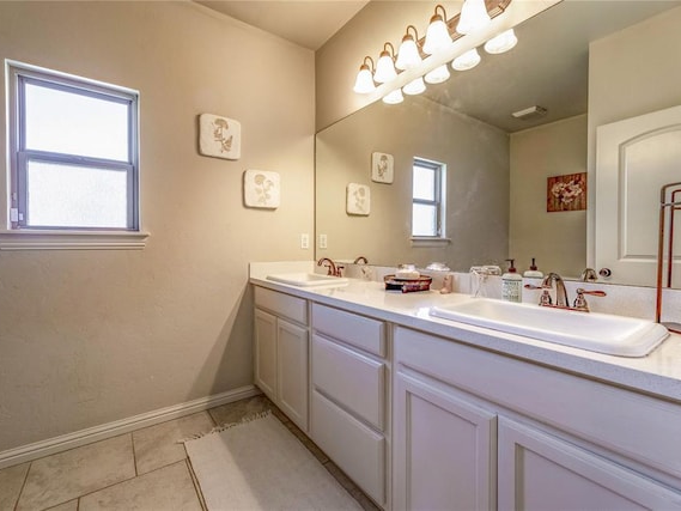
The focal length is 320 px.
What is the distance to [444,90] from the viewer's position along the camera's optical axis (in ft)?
5.55

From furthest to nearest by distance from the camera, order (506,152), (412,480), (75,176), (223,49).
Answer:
(223,49) > (75,176) > (506,152) > (412,480)

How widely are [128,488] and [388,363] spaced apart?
1.33 meters

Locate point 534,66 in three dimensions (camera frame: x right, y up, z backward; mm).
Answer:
(792, 777, -1344)

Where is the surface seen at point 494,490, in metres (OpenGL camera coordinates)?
(0.41, -0.63, -0.88)

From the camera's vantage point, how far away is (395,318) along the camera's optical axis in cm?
115

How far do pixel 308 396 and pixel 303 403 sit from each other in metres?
0.08

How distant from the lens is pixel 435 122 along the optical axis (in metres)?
1.76

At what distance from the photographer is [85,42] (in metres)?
1.67

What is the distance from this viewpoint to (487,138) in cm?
151

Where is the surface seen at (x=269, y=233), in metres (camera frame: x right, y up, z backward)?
(-0.54, 0.16, -2.36)

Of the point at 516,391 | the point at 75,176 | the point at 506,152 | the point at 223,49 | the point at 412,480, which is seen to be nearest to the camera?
the point at 516,391

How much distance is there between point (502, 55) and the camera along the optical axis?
1441 mm

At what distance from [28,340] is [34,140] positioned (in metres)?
1.04

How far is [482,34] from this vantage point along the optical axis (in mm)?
1478

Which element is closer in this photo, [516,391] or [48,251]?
[516,391]

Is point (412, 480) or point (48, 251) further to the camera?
point (48, 251)

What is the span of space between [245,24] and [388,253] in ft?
6.21

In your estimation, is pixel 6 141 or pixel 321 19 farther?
pixel 321 19

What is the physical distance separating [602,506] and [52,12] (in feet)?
9.35

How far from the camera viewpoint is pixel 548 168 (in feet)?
4.17

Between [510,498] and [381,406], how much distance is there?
475mm

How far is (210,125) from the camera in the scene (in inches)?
80.8
